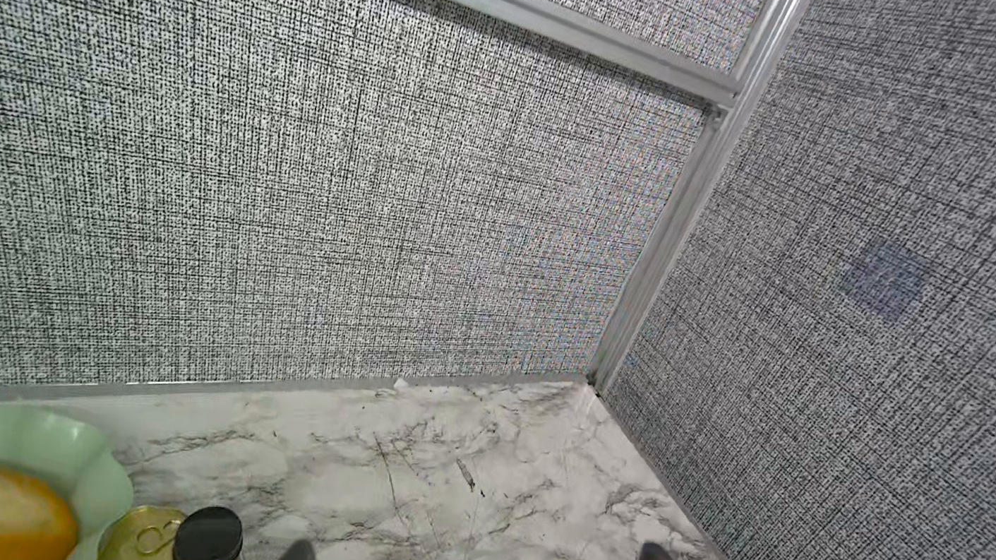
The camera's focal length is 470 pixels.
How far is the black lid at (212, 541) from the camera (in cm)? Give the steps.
Actual size: about 4.3 cm
Endpoints: (174, 541), (241, 541)
Size in pixels = 241 - 174 = 67 px
Depth = focal length * actual size / size in pixels = 470 * 4.3 / 67 = 30.2 cm
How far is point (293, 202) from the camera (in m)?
0.538
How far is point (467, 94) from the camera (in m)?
0.543
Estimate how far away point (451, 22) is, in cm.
49.7
